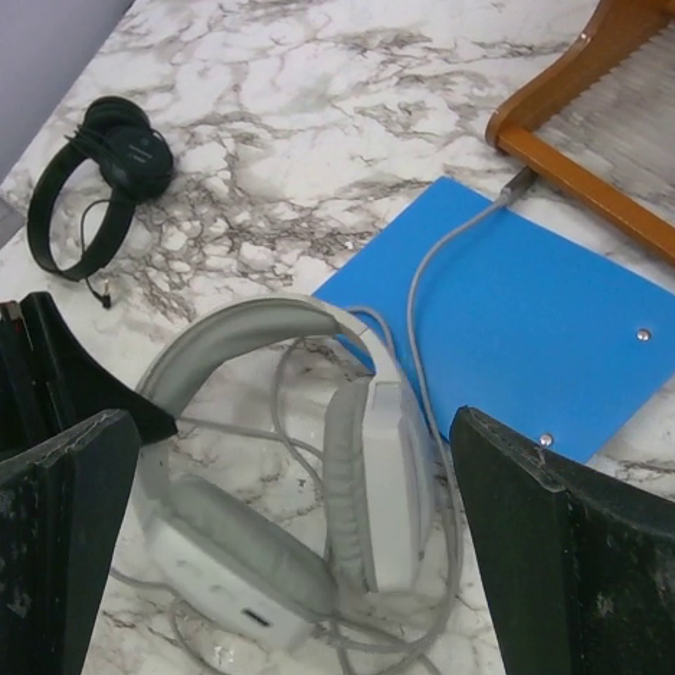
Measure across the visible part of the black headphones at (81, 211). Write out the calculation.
True size ≈ 18.2 cm
Edges: (42, 268), (147, 119)
Apparent size = sqrt((147 - 42)^2 + (268 - 119)^2) = 182 px
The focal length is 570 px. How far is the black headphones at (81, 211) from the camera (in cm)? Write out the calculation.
Depth = focal length * true size / apparent size = 570 * 18.2 / 182 = 57.0 cm
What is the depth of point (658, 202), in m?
0.391
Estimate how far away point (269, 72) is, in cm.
58.9
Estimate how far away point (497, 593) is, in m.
0.113
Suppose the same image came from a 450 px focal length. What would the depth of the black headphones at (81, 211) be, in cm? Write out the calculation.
Depth = focal length * true size / apparent size = 450 * 18.2 / 182 = 45.0 cm
